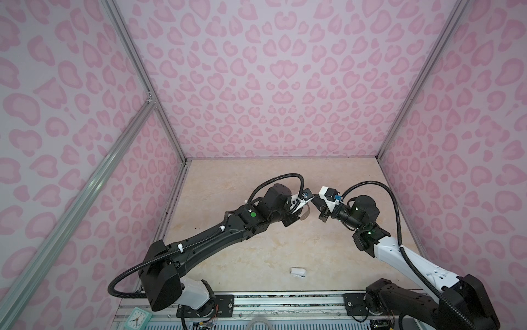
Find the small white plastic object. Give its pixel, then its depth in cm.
(296, 271), 81.0 cm
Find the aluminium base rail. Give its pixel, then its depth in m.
(398, 307), 0.581 m
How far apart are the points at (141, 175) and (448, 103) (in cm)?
128.4
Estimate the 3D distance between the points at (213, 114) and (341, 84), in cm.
63.3
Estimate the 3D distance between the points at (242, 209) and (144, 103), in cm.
71.7
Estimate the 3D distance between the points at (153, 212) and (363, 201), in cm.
92.1
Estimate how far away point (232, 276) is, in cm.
82.2
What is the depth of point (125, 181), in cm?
79.8
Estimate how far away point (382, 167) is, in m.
1.24
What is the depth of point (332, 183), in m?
1.11
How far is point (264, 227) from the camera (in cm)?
56.1
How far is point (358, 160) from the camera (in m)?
1.21
